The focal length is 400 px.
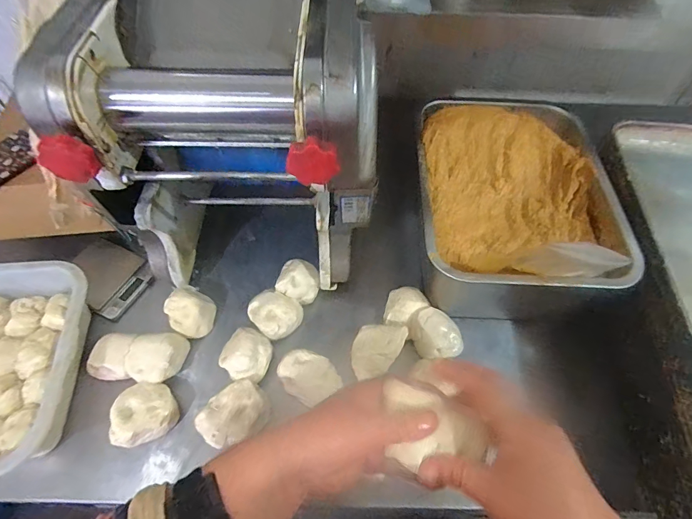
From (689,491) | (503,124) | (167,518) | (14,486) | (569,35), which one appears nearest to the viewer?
(167,518)

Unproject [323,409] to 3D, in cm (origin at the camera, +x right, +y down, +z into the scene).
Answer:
(-1.7, 11.5, 30.6)

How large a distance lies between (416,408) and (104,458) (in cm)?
45.7

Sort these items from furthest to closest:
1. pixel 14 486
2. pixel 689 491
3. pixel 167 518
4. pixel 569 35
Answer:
pixel 569 35
pixel 14 486
pixel 689 491
pixel 167 518

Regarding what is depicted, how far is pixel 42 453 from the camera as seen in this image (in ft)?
1.56

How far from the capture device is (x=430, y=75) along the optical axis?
858 mm

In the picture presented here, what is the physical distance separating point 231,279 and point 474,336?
0.39 meters

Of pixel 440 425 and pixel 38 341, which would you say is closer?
pixel 440 425

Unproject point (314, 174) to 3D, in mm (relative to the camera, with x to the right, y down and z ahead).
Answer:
(-27, -74, 346)

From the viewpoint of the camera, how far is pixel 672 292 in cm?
45.3

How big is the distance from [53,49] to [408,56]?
0.66 meters

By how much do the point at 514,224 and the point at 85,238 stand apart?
2.173ft

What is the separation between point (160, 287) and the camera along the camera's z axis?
629 millimetres

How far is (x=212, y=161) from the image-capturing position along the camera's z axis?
55.8 centimetres

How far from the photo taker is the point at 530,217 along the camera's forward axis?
22.73 inches

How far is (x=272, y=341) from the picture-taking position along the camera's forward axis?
548 mm

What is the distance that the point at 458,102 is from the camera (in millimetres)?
654

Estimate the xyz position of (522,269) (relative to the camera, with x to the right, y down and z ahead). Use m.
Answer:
(0.211, 0.012, 0.477)

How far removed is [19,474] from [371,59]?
60.3cm

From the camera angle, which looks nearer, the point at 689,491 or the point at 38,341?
the point at 689,491

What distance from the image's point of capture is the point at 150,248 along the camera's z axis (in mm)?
549

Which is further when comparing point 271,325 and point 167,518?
point 271,325

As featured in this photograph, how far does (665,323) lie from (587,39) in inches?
27.31
